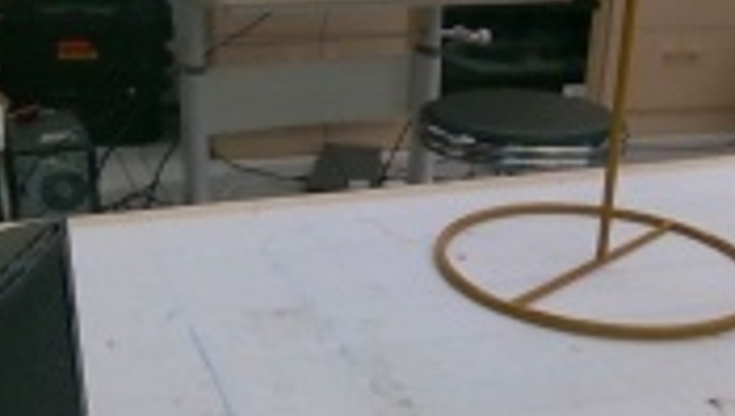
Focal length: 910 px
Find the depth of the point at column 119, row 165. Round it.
268 cm
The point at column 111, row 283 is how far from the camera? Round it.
42 cm
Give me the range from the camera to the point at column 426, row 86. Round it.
216 cm
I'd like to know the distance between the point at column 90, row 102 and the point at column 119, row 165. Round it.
22 cm
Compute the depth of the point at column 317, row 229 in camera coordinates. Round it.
49 cm
